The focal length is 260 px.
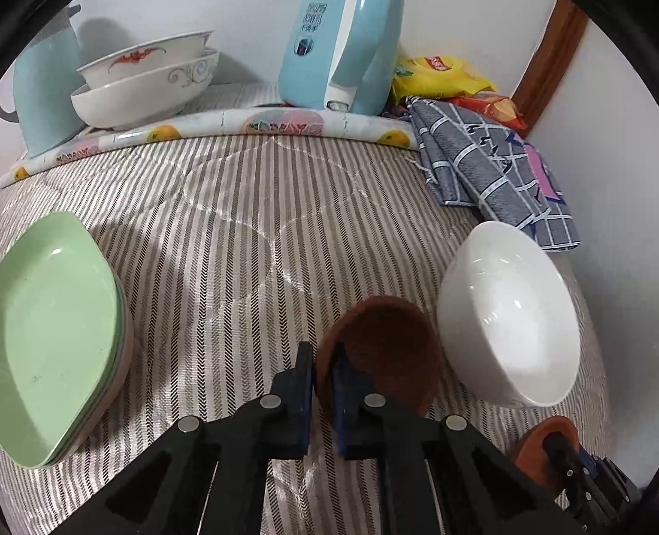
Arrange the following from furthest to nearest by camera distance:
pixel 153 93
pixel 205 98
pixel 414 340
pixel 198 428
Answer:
pixel 205 98
pixel 153 93
pixel 414 340
pixel 198 428

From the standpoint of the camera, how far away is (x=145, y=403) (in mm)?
100

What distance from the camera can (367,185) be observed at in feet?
0.75

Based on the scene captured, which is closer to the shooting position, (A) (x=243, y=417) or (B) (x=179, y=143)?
(A) (x=243, y=417)

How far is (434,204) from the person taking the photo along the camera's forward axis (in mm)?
238

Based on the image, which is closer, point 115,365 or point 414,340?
point 115,365

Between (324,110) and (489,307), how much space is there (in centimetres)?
23.7

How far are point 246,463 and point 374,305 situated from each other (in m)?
0.08

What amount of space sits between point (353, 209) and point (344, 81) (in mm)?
144

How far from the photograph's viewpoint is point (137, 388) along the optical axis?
0.10 metres

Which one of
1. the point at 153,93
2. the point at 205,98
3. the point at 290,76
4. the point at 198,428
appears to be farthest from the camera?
the point at 205,98

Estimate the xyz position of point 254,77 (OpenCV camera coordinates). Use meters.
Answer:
(-0.115, -0.304, 0.327)

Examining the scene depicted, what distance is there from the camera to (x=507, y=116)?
260mm

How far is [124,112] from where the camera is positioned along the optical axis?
0.17 m

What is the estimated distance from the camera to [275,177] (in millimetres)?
208

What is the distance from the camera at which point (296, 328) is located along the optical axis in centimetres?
14.4

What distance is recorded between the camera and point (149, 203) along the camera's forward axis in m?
0.17

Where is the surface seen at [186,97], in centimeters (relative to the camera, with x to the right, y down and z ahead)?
(-15.0, -18.7, 21.0)

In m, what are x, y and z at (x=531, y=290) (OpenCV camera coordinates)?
(0.152, 0.014, 0.155)

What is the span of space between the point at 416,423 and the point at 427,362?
5.9 cm

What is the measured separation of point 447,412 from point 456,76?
41.5 cm

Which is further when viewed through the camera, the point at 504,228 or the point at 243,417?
the point at 504,228

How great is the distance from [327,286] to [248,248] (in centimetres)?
5.7
